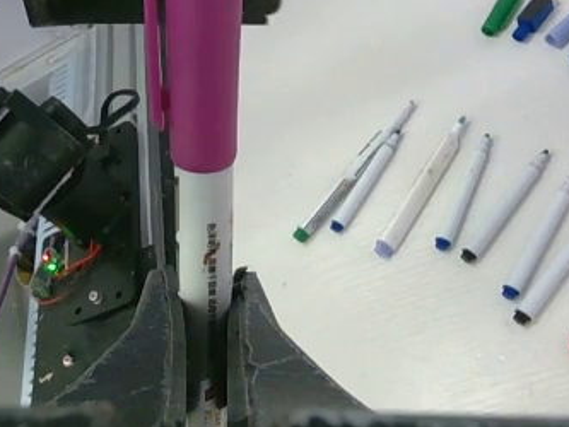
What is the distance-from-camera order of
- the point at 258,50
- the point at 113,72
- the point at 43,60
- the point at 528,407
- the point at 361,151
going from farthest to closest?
the point at 43,60 > the point at 113,72 > the point at 258,50 > the point at 361,151 > the point at 528,407

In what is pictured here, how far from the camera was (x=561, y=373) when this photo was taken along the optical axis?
358 millimetres

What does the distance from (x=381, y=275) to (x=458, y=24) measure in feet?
0.69

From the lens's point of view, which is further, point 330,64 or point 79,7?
point 330,64

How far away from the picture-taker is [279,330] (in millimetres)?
107

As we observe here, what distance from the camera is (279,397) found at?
0.08 m

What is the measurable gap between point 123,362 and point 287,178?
1.380 ft

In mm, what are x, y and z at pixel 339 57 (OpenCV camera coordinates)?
(44, -128, 550)

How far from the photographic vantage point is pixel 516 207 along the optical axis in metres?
0.41

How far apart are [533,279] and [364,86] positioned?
0.20 meters

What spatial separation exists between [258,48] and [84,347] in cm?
30.2

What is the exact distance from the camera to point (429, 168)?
17.59 inches

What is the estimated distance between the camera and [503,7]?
48.7 centimetres

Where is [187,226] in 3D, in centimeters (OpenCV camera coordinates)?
(-1.6, 0.2, 11.0)

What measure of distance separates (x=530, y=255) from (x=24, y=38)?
0.64 m

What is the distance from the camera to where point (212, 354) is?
96mm

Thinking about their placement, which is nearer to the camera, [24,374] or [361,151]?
[361,151]

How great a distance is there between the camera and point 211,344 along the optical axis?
9.9cm

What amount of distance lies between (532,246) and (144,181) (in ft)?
1.06

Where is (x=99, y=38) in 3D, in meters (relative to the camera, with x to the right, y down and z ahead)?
(-0.209, -0.198, 0.736)

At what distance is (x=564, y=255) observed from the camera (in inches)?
15.12

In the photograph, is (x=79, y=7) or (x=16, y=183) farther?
(x=16, y=183)

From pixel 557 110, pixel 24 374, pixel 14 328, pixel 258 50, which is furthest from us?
pixel 258 50
